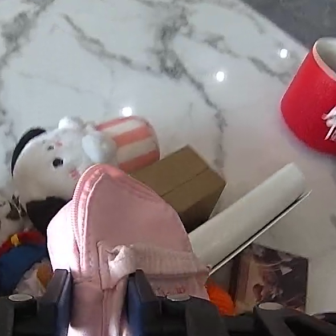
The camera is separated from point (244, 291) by 304 mm.
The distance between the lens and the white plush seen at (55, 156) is 285 mm.
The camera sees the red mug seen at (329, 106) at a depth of 410 mm.
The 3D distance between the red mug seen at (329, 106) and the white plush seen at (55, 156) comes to 277 mm.
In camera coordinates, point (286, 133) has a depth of 454 mm.
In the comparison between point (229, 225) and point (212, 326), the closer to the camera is point (212, 326).
